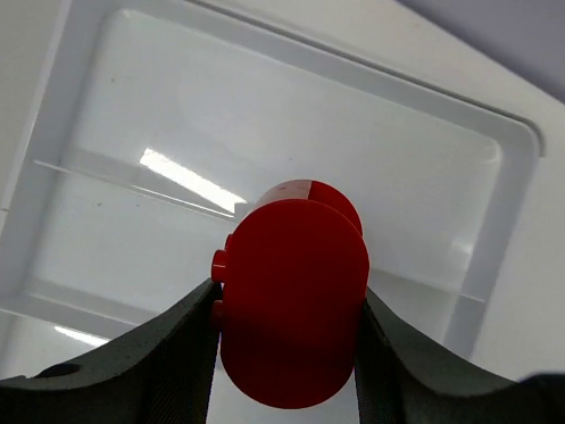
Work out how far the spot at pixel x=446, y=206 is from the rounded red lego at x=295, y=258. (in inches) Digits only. 7.3
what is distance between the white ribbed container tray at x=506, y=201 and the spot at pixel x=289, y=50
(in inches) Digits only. 6.2
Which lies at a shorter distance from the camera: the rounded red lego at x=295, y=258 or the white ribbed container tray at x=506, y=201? rounded red lego
